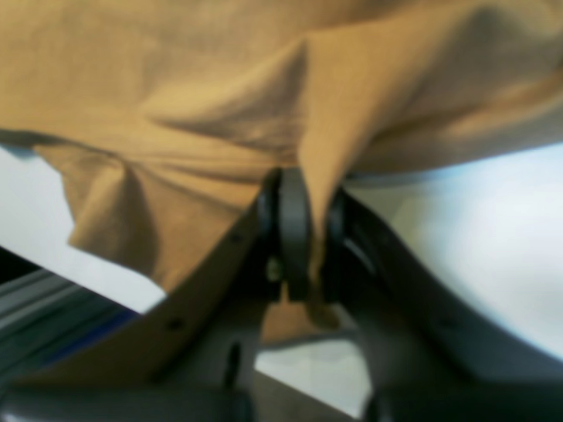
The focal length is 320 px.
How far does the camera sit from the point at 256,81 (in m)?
0.12

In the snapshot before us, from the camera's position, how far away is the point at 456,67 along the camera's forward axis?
90mm

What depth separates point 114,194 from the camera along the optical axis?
0.14m

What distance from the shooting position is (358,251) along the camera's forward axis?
0.08 metres

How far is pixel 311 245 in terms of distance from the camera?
9.1 cm

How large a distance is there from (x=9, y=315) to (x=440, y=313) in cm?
36.5

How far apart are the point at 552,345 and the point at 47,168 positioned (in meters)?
0.25

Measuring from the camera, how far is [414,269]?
0.229ft

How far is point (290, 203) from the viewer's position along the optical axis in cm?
8.9

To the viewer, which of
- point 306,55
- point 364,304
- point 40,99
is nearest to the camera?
point 364,304

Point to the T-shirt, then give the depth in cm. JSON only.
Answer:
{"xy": [285, 76], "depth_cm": 11.5}

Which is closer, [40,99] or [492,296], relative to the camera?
[492,296]

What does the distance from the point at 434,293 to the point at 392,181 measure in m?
0.06

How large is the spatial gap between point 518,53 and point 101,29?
16.5cm

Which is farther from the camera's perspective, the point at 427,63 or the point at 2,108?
the point at 2,108

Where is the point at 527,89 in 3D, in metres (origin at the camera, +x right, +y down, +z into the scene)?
(0.074, -0.036, 0.090)

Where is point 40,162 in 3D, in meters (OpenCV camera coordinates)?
(-0.135, -0.027, 0.192)

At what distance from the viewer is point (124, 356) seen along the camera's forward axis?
53mm
